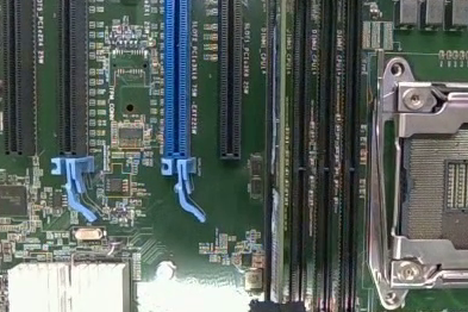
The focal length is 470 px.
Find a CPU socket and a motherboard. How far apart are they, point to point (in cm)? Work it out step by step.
CPU socket: pixel (466, 199), depth ≈ 19.4 cm
Motherboard: pixel (180, 104), depth ≈ 18.4 cm
Difference across the image ≈ 12.3 cm
Depth difference = 19.4 - 18.4 = 1.0 cm
Straight-line distance = sqrt(difference across the image^2 + depth difference^2) = sqrt(12.3^2 + 1.0^2) = 12.3 cm
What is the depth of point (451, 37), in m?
0.19
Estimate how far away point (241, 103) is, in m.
0.19
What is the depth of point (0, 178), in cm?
18.8
